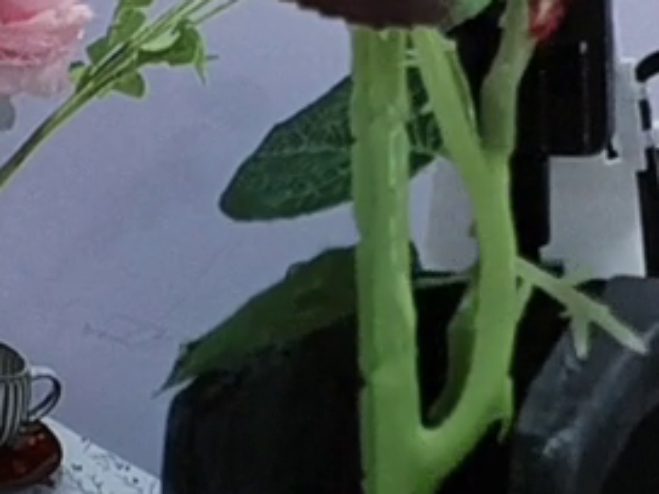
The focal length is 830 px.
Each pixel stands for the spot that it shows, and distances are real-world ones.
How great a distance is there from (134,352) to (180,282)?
90 mm

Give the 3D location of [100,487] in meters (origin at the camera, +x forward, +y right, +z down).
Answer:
(0.678, -0.201, 0.205)

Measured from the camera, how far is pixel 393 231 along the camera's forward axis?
0.079 metres

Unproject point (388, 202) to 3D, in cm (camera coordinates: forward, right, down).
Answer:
(7.9, 0.6, -0.4)

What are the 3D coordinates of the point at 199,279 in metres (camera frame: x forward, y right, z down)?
(0.782, -0.124, 0.030)

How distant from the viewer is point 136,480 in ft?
2.350

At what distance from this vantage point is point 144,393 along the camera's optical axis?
80.8 centimetres

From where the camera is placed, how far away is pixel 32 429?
2.283ft

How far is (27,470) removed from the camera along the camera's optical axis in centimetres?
63.1

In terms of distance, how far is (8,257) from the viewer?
2.798 ft

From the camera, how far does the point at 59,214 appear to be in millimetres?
828

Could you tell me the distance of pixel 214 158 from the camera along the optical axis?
30.31 inches

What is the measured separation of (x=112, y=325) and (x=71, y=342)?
56 millimetres

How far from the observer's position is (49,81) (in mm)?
325
